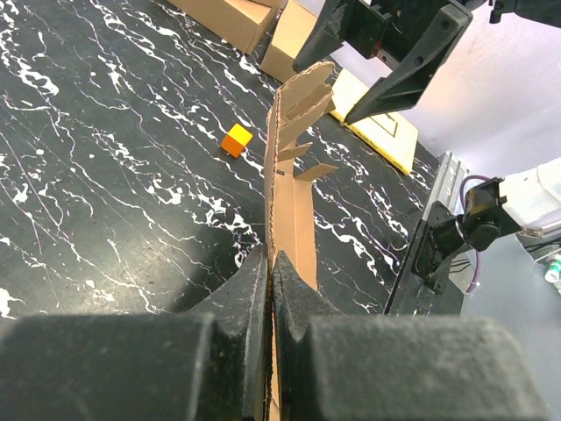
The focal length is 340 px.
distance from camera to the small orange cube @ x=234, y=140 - 46.4 cm
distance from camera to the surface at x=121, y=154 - 40.4 cm
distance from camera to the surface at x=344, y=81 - 70.2 cm
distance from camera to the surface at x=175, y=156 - 44.0 cm
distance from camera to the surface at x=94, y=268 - 33.5 cm
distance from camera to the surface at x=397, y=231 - 59.0 cm
